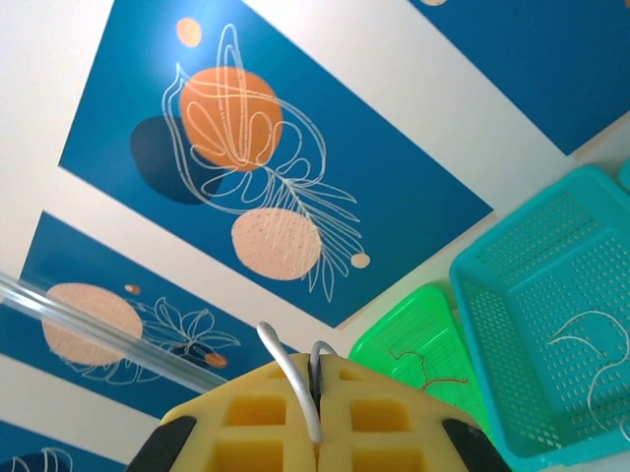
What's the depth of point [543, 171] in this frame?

22 in.

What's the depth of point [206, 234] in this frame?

28 in.

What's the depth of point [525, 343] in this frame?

23 in.

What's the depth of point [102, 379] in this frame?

35 in.

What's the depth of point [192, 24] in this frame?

20 in.

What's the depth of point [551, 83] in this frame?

19 in.

